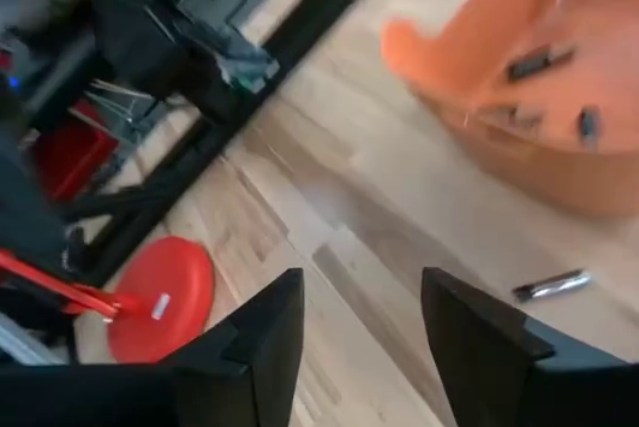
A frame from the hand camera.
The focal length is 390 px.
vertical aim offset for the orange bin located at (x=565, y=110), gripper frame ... up: 2.9 cm
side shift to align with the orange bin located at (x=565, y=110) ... right: 16.4 cm
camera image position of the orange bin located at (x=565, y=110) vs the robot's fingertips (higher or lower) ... higher
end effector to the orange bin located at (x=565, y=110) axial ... 20.5 cm
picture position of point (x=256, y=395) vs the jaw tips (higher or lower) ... lower
